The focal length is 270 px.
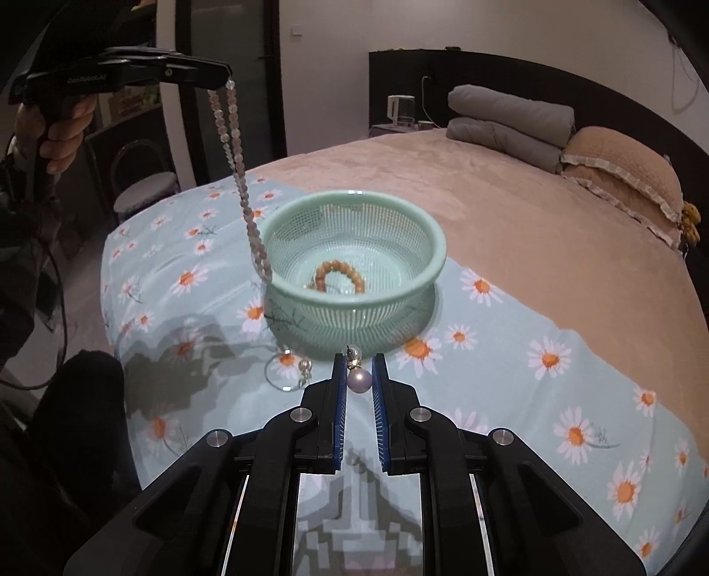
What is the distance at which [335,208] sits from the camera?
366 mm

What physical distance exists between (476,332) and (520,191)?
57.6 cm

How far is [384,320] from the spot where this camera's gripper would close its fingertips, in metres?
0.167

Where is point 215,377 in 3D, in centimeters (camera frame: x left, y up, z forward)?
(14.2, -8.4, 24.5)

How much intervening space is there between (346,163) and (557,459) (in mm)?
816

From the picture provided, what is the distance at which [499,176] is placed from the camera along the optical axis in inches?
27.43

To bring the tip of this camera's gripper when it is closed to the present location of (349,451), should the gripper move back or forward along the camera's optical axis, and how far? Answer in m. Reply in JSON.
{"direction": "forward", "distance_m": 0.071}

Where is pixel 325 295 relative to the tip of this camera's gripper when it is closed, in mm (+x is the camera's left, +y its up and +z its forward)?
(24, 36, 92)

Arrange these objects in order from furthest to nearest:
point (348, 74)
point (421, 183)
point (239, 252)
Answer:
point (348, 74), point (421, 183), point (239, 252)

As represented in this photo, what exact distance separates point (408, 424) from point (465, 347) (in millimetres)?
221

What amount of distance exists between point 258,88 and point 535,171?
1.694 metres

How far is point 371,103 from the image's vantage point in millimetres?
1907

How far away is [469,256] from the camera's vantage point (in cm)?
38.0

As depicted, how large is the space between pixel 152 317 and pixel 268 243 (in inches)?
8.11

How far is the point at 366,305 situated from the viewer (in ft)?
0.726

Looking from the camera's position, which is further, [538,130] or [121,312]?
[538,130]

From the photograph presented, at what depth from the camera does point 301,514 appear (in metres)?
0.156

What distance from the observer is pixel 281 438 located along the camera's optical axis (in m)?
0.068

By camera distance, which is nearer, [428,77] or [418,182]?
[418,182]

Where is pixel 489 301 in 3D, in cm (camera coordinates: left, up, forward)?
(-17.0, -0.8, 31.3)

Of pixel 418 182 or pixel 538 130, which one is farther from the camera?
pixel 538 130

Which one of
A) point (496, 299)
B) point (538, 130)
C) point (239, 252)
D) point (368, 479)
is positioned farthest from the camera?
point (538, 130)

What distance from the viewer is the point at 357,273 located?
1.112 feet

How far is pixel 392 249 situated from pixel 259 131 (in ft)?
5.653

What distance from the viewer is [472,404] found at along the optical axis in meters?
0.222

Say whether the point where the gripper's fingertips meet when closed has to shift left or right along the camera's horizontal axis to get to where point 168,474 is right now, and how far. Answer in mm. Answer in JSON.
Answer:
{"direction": "left", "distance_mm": 50}

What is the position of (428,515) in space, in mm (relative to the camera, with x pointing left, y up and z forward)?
(-18, -52, 47)
